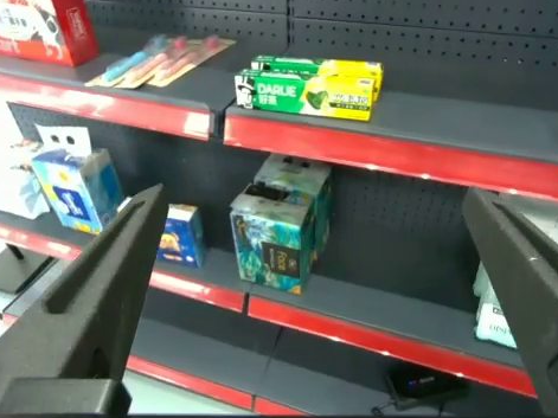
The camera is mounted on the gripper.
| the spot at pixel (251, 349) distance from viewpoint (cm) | 105.8 |
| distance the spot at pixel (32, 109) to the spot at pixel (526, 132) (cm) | 120.6 |
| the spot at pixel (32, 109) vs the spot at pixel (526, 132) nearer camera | spot at pixel (526, 132) |
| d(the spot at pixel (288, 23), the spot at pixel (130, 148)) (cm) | 54.5 |
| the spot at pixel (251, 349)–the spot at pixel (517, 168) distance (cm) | 83.5 |
